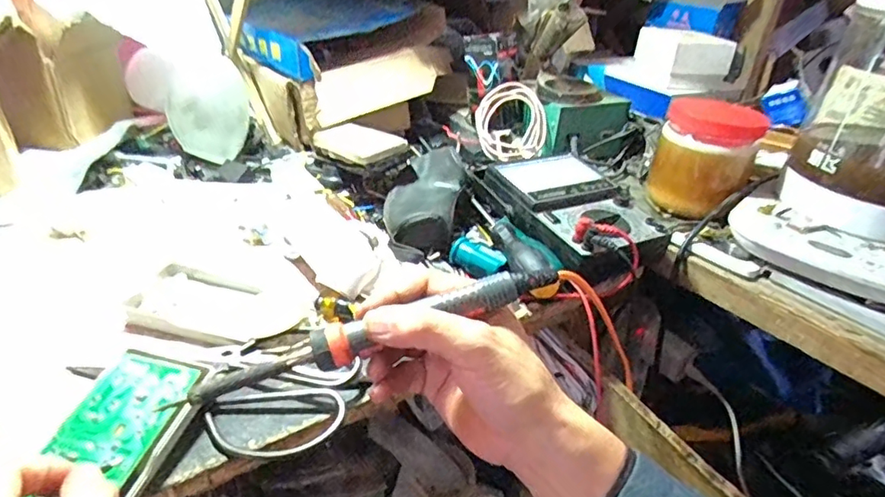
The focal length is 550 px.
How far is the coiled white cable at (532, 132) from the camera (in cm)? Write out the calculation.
Opposite edges: (508, 81), (508, 161)
Actual size across the line of sight ~ 9.9 cm
Size in the image = 161 - 81 = 80 px
Depth = focal length * actual size / size in the image = 550 * 9.9 / 80 = 68.1 cm
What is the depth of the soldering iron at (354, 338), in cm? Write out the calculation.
Opposite edges: (158, 408), (558, 275)
Actual size across the line of sight ~ 24.0 cm
Size in the image = sqrt((558 - 158)**2 + (408 - 275)**2) = 422 px
Depth = focal length * actual size / size in the image = 550 * 24.0 / 422 = 31.3 cm
